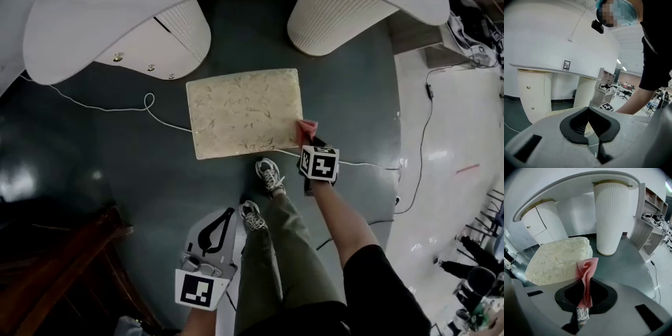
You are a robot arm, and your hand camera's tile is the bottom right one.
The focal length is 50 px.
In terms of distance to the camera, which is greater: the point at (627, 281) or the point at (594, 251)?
The point at (594, 251)
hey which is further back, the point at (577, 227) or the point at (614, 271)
The point at (577, 227)
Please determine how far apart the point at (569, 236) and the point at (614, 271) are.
96.8 cm
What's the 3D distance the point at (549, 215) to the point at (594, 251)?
66.8 cm
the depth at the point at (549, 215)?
31.2 cm
